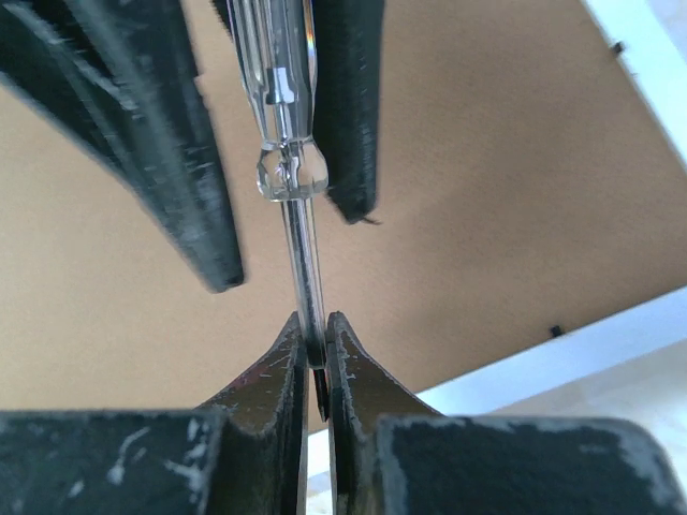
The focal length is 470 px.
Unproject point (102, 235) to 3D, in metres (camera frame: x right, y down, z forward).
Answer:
(-0.144, -0.013, 0.273)

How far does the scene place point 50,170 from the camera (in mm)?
288

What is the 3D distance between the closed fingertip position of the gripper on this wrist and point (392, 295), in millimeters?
78

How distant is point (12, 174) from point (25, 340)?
4.30 inches

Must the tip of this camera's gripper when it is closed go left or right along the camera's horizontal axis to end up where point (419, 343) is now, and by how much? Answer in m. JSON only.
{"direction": "right", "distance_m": 0.042}

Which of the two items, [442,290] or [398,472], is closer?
[398,472]

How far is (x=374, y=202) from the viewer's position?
106 mm

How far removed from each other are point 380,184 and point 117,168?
0.153 m

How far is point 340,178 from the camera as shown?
4.01 inches

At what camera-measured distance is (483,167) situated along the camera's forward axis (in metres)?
0.211

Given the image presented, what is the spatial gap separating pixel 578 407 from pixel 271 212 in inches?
6.85

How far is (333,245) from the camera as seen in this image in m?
0.230

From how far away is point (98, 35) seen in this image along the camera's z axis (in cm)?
6.1

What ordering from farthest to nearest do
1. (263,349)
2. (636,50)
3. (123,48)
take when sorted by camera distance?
(263,349)
(636,50)
(123,48)

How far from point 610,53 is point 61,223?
1.011 feet

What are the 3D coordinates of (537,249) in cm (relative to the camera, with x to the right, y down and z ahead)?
(8.4, -0.3, 20.2)

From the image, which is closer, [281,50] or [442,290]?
[281,50]

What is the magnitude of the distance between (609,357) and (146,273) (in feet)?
0.770

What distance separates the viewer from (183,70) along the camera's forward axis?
0.218ft

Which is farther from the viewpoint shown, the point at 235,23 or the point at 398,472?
the point at 235,23

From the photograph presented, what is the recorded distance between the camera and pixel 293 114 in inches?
3.61

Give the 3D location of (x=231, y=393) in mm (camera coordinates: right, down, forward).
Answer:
(-21, 25, 86)

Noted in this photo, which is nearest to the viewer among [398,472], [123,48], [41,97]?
[398,472]

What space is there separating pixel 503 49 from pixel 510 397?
155 mm

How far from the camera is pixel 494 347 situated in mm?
205

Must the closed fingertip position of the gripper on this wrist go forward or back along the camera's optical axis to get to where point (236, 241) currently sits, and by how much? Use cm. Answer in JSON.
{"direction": "back", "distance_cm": 6.1}

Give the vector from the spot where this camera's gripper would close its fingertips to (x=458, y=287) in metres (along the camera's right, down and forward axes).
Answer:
(0.059, -0.008, 0.062)
